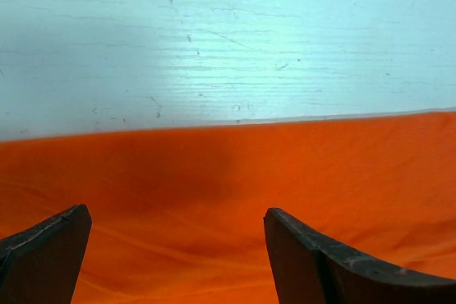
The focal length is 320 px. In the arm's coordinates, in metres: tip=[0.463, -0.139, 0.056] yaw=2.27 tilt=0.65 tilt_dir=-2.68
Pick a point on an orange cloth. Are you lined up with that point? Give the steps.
Orange cloth: at (175, 293)
Where the gripper would land if it went straight down: (167, 193)
Gap right in the picture ≈ 0.004 m
Gap up in the picture ≈ -0.068 m
Picture right, in the arm's axes = (cos(yaw), sin(yaw)) = (cos(2.27), sin(2.27)) = (-0.644, 0.765)
Picture up, in the arm's axes = (-sin(yaw), cos(yaw)) = (-0.765, -0.644)
Move = gap right · picture right + gap up · picture up = 0.004 · (-0.644, 0.765) + (-0.068) · (-0.765, -0.644) = (0.049, 0.047) m
Goal = tip + move = (0.463, -0.139) + (0.049, 0.047) = (0.512, -0.092) m
Distance to move = √(0.049² + 0.047²) = 0.068 m
Lined up (within 0.02 m)? 0.068 ≥ 0.02, so no
